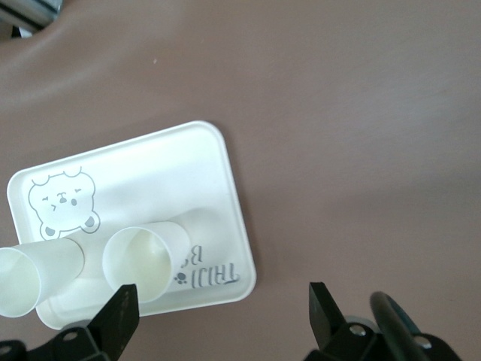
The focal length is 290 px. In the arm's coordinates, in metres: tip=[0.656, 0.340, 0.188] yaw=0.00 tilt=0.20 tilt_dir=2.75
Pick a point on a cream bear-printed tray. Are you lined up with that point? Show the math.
Cream bear-printed tray: pixel (169, 174)
Spot straight below the gripper: (260, 224)
Error right in the picture ≈ -0.112 m
Error up in the picture ≈ 0.060 m
Picture right, in the arm's axes = (cos(yaw), sin(yaw)) = (cos(0.00), sin(0.00)) = (1.000, 0.000)
Picture up, in the arm's axes = (-sin(yaw), cos(yaw)) = (0.000, 1.000)
Move = error right · picture right + error up · picture up = -0.112 · (1.000, 0.000) + 0.060 · (0.000, 1.000) = (-0.112, 0.060) m
New position = tip + move = (0.656, 0.340) + (-0.112, 0.060) = (0.544, 0.400) m
Length of the move = √((-0.112)² + 0.060²) = 0.127 m
Lined up (within 0.02 m)? 0.127 ≥ 0.02, so no
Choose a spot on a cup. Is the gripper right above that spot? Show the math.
Cup: pixel (52, 261)
Spot straight below the gripper: (260, 224)
Error right in the picture ≈ -0.229 m
Error up in the picture ≈ -0.036 m
Picture right, in the arm's axes = (cos(yaw), sin(yaw)) = (cos(0.00), sin(0.00)) = (1.000, 0.000)
Picture up, in the arm's axes = (-sin(yaw), cos(yaw)) = (0.000, 1.000)
Move = error right · picture right + error up · picture up = -0.229 · (1.000, 0.000) + (-0.036) · (0.000, 1.000) = (-0.229, -0.036) m
New position = tip + move = (0.656, 0.340) + (-0.229, -0.036) = (0.427, 0.304) m
Length of the move = √((-0.229)² + (-0.036)²) = 0.232 m
Lined up (within 0.02 m)? 0.232 ≥ 0.02, so no
